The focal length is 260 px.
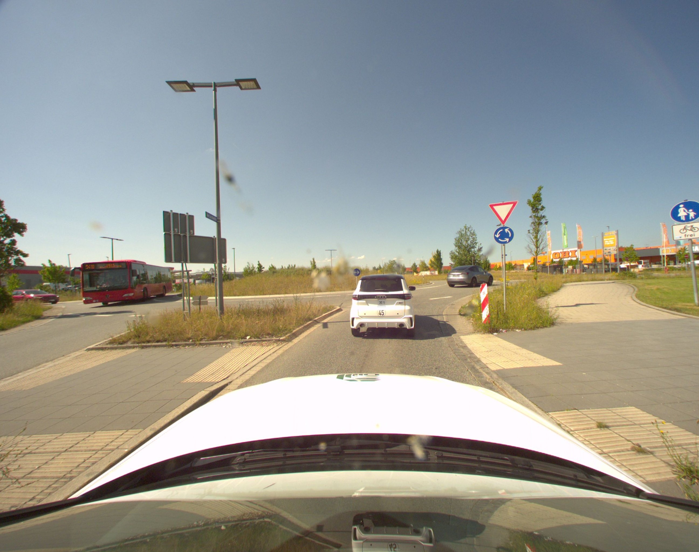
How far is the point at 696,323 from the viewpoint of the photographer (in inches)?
223

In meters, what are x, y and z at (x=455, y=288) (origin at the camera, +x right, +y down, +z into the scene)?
(7.01, 0.97, 18.14)

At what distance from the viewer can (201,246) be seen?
8640 mm

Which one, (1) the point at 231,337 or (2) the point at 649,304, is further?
(2) the point at 649,304

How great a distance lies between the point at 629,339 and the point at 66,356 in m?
11.2

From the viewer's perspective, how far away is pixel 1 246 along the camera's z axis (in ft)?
42.1

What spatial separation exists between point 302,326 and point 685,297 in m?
12.2

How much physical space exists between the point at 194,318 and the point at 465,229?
56743mm

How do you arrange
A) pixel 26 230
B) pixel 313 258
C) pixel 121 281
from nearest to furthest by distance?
pixel 26 230
pixel 121 281
pixel 313 258

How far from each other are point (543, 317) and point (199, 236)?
34.2 ft

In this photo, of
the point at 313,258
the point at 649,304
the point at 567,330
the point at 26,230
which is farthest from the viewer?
the point at 313,258

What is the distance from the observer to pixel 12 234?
40.3 feet

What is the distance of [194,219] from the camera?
8.52 m

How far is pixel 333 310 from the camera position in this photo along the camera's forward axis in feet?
31.3

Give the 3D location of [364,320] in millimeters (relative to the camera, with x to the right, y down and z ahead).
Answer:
(229, 1060, 6055)

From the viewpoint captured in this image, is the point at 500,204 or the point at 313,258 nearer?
the point at 500,204

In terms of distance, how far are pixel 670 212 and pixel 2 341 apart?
19.5 metres

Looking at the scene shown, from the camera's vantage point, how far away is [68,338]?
7.42 meters

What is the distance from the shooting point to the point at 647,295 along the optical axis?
9401 mm

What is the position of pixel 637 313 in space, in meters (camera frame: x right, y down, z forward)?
(7.57, 1.03, 6.99)

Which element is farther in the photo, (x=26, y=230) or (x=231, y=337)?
(x=26, y=230)

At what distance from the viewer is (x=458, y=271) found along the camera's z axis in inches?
733

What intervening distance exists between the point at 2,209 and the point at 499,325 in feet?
71.7
